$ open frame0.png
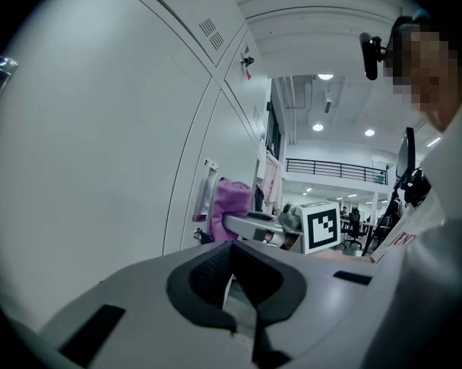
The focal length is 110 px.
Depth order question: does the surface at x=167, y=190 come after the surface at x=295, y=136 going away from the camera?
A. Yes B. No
B
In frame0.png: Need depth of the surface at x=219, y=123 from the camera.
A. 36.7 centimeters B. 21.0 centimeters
B
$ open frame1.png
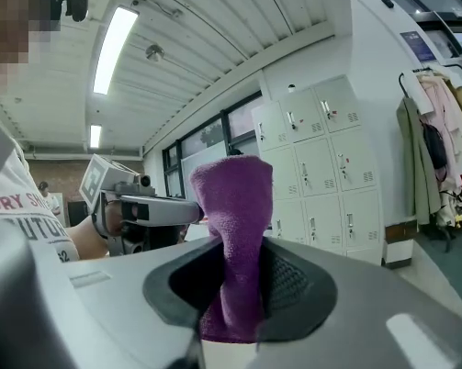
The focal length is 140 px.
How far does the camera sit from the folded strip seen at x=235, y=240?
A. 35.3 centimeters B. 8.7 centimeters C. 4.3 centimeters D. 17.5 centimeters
B
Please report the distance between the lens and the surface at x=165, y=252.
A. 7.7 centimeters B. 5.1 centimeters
A
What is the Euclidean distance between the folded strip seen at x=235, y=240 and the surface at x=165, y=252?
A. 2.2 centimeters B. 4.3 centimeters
B
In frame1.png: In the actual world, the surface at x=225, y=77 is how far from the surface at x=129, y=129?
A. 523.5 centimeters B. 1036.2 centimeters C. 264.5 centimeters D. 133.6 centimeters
C
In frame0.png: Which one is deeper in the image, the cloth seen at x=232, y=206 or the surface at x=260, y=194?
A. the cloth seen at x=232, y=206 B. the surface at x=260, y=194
B
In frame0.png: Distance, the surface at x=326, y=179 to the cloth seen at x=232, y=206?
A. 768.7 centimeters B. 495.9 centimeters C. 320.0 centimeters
A
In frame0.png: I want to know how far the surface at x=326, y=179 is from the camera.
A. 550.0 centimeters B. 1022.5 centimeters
A
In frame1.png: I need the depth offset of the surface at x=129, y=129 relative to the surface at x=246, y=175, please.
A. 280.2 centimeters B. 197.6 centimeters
A
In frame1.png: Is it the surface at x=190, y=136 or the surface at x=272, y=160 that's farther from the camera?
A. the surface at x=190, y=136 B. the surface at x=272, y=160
A
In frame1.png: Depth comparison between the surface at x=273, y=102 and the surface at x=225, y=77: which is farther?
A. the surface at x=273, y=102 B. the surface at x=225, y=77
B
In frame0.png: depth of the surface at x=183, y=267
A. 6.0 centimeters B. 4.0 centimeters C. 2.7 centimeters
A
